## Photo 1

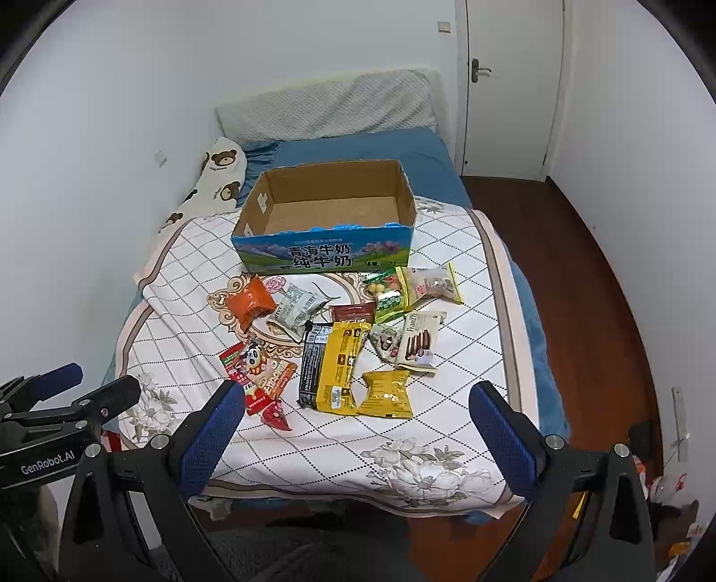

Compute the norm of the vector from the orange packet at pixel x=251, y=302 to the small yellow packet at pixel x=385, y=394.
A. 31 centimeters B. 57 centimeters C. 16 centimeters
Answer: A
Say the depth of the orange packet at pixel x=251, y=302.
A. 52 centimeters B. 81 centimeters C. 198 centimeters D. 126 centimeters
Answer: A
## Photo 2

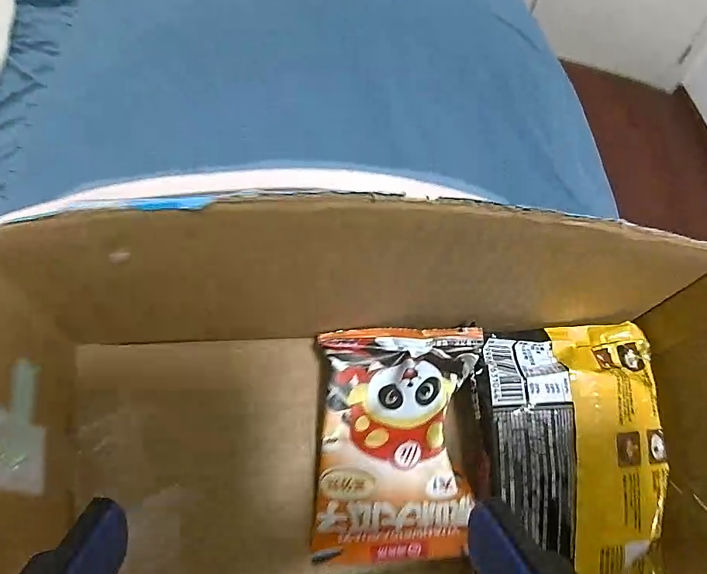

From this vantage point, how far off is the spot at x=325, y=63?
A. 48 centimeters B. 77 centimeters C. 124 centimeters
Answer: B
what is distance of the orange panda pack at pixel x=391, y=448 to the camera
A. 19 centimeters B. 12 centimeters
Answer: A
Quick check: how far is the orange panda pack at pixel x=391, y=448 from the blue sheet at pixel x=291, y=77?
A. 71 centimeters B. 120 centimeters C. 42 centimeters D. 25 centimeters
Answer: A
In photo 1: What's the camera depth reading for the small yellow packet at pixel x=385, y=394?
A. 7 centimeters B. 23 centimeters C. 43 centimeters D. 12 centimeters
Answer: C
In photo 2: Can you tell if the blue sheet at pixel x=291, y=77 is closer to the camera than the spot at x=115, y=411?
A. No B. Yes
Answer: A
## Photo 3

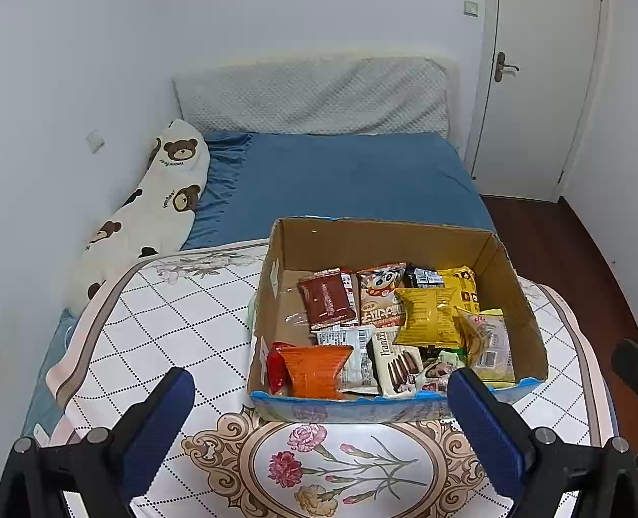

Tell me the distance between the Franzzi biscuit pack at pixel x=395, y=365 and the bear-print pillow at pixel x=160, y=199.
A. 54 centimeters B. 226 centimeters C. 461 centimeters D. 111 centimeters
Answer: D
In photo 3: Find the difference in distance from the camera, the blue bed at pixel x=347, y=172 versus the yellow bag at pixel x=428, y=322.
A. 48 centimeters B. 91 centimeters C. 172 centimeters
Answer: B
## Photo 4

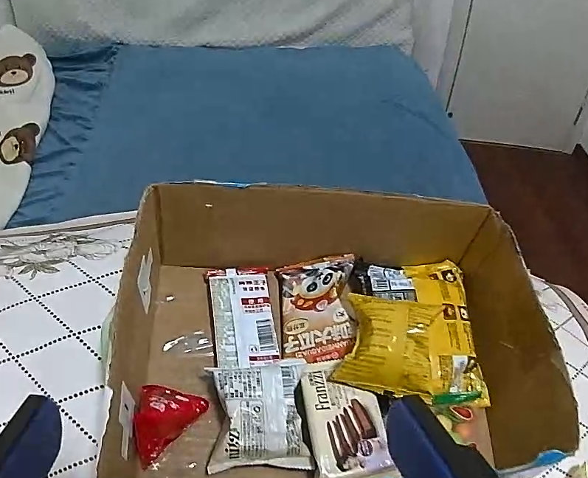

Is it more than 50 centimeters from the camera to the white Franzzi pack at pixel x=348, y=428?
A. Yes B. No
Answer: B
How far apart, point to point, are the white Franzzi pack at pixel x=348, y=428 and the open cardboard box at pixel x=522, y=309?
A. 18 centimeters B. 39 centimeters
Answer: A
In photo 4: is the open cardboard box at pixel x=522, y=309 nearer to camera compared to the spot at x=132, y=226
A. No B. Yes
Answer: B
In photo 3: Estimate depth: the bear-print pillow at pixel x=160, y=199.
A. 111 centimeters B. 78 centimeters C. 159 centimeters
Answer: A
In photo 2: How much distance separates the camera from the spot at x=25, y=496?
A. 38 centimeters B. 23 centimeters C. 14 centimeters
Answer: C
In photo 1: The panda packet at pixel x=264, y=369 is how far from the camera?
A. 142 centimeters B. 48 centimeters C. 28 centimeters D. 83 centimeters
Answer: B
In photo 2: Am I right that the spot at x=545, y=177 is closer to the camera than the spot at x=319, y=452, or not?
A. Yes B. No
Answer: B
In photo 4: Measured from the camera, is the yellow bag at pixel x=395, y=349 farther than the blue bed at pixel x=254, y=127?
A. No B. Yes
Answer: A
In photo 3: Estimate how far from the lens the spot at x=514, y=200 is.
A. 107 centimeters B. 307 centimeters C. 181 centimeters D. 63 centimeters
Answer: C
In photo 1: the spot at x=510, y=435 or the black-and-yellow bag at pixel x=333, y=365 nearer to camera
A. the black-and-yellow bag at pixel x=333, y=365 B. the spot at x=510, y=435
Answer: B
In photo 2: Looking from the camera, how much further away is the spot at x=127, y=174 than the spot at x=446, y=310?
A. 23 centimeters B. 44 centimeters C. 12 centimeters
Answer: B
